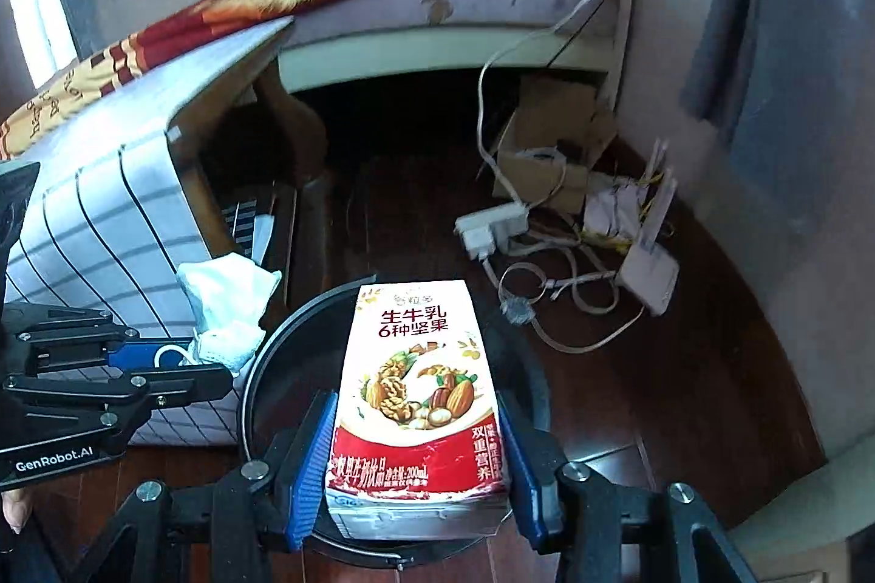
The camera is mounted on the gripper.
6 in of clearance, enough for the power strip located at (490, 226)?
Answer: Yes
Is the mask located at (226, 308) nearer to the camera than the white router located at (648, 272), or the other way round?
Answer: The mask
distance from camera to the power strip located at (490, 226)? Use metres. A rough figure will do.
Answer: About 0.66 m
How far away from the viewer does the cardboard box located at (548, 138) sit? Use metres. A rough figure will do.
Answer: About 0.83 m
